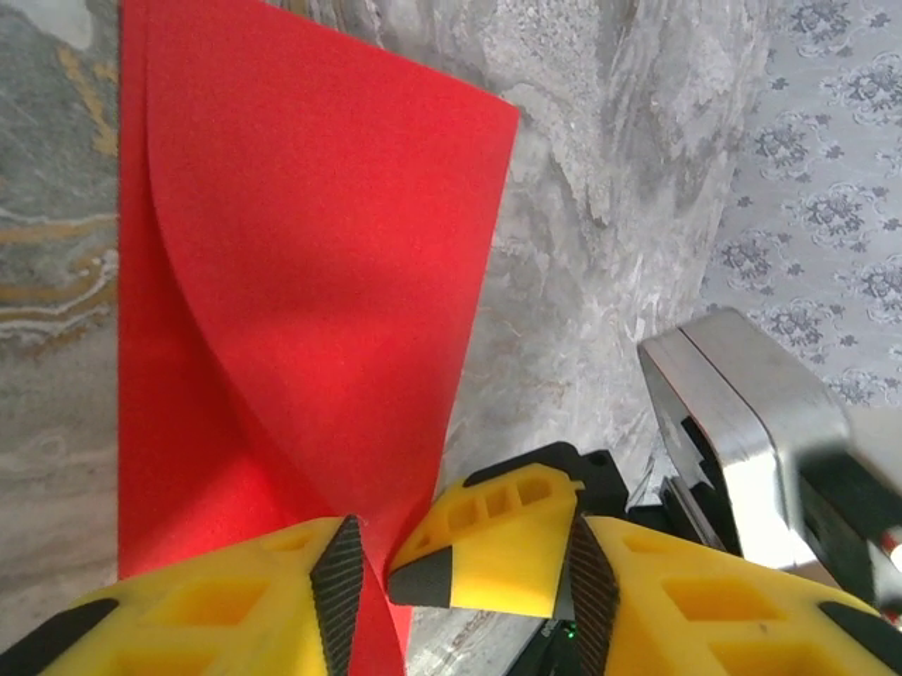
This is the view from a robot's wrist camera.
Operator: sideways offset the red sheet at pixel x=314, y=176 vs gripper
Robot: The lateral offset of the red sheet from the gripper fingertips is 2.7 centimetres to the left.
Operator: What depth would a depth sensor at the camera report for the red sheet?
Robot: From where the picture was taken, the red sheet is about 9.8 centimetres away.
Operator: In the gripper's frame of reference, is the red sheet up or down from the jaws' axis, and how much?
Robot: The TCP, moving up or down in the tool frame to center on the red sheet, needs to go 5.5 centimetres up.
